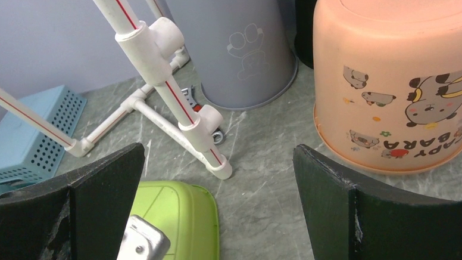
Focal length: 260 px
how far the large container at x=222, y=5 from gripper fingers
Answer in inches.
13.1 inches
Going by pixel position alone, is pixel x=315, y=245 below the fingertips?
yes
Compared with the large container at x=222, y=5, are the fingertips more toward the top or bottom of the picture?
bottom
